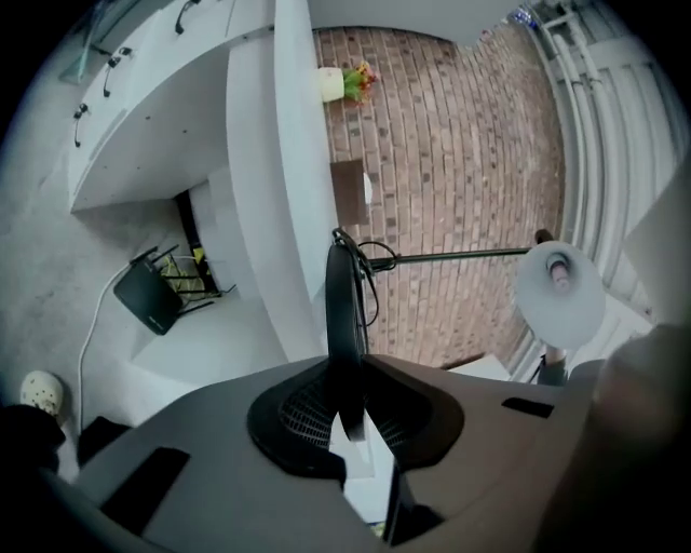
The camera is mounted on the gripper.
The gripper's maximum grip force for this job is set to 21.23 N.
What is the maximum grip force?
21.23 N

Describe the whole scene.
A wide fisheye view, turned on its side, shows a room with a brick wall, white furniture and a grey floor. A lamp with a white conical shade is on the right, a pot of red and yellow flowers is near the top, and a black router-like box with antennas is on the left. Part of a grey and black gripper fills the bottom of the view.

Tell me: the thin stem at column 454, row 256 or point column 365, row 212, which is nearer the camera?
thin stem at column 454, row 256

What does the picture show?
It shows a fisheye view from a gripper of a room with a brick wall, white furniture, a lamp and a pot of flowers.

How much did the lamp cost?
Can't tell from the photo.

